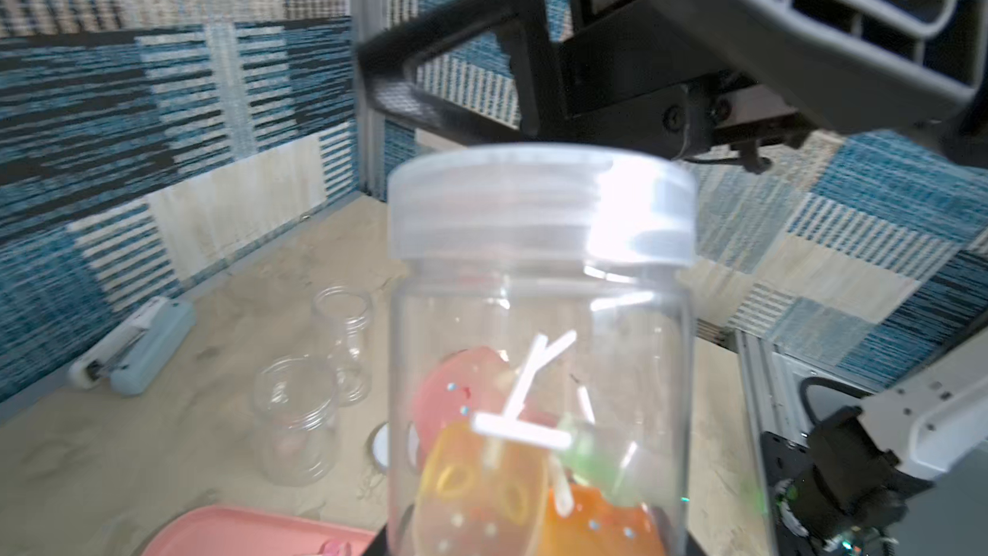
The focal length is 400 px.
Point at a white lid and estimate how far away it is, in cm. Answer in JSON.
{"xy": [515, 201], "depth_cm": 5.7}
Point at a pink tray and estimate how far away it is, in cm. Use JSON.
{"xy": [239, 547], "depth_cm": 31.1}
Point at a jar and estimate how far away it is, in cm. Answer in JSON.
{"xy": [543, 238], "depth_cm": 5.7}
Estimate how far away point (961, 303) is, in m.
0.56
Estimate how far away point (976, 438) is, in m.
0.32
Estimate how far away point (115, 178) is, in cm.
39.6
